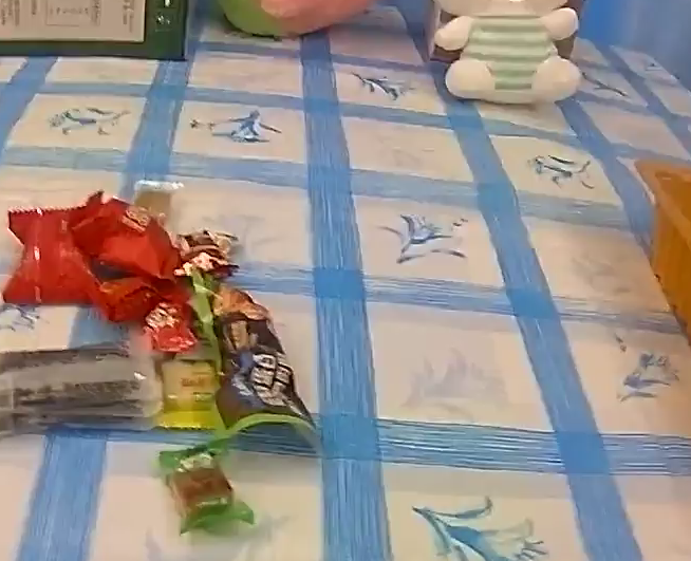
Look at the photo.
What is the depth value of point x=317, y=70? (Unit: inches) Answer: 26.6
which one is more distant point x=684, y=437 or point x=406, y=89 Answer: point x=406, y=89
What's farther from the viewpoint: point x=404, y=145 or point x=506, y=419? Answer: point x=404, y=145
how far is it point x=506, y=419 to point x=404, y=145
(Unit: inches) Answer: 10.5
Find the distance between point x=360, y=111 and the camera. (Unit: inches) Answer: 24.4
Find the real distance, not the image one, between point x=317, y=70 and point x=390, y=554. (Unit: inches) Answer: 18.6
